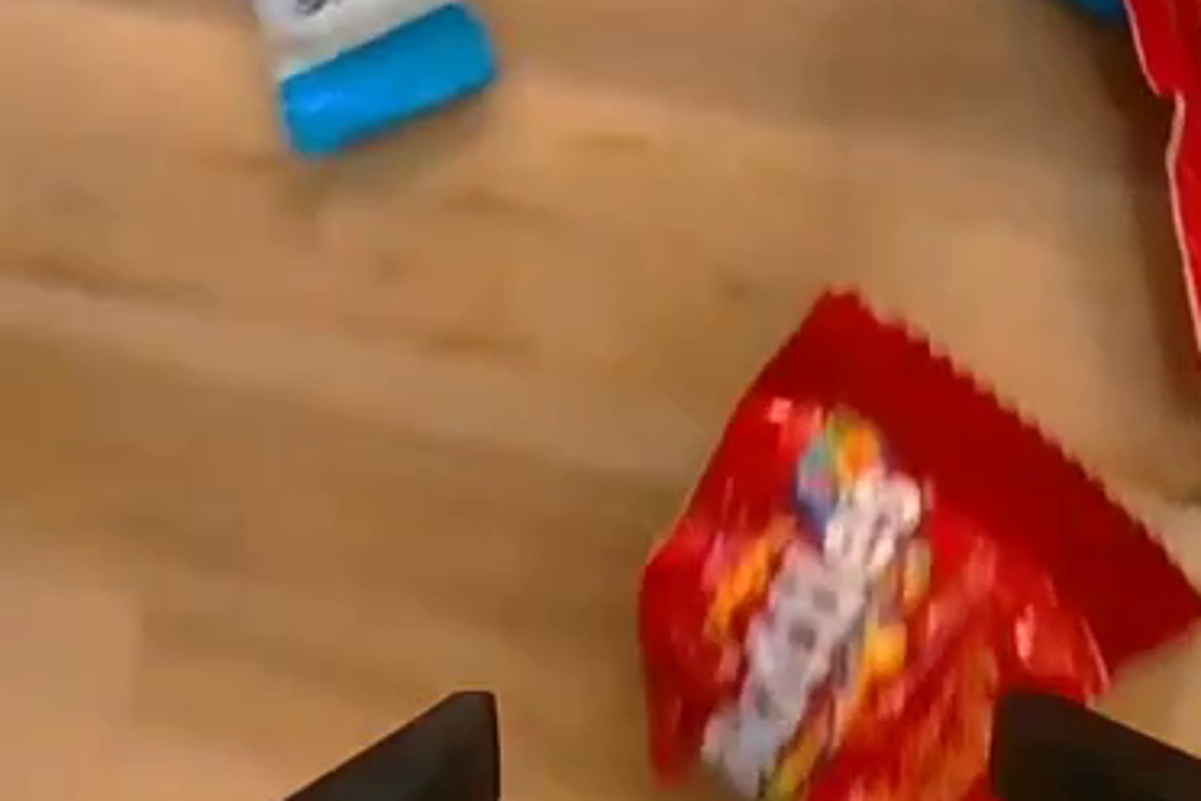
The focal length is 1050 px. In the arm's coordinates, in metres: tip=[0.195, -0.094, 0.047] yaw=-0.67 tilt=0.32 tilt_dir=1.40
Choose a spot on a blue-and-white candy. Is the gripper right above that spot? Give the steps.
Blue-and-white candy: pixel (356, 50)
Where the gripper would land: (786, 656)
Error right in the image ≈ -0.067 m
Error up in the image ≈ 0.093 m
Image right, in the arm's axes = (cos(yaw), sin(yaw)) = (cos(-0.67), sin(-0.67)) = (0.784, -0.621)
Image up, in the arm's axes = (-sin(yaw), cos(yaw)) = (0.621, 0.784)
Move = error right * image right + error up * image up = -0.067 * (0.784, -0.621) + 0.093 * (0.621, 0.784) = (0.005, 0.115) m
Goal = tip + move = (0.195, -0.094) + (0.005, 0.115) = (0.200, 0.021) m
Length of the move = sqrt(0.005^2 + 0.115^2) = 0.115 m
Lined up (within 0.02 m)? 0.115 >= 0.02, so no
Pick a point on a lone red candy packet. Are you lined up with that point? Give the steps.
Lone red candy packet: pixel (895, 670)
Where the gripper would land: (786, 656)
Error right in the image ≈ 0.016 m
Error up in the image ≈ -0.001 m
Image right, in the arm's axes = (cos(yaw), sin(yaw)) = (cos(-0.67), sin(-0.67)) = (0.784, -0.621)
Image up, in the arm's axes = (-sin(yaw), cos(yaw)) = (0.621, 0.784)
Move = error right * image right + error up * image up = 0.016 * (0.784, -0.621) + (-0.001) * (0.621, 0.784) = (0.012, -0.011) m
Goal = tip + move = (0.195, -0.094) + (0.012, -0.011) = (0.207, -0.105) m
Length of the move = sqrt(0.012^2 + (-0.011)^2) = 0.016 m
Lined up (within 0.02 m)? 0.016 < 0.02, so yes
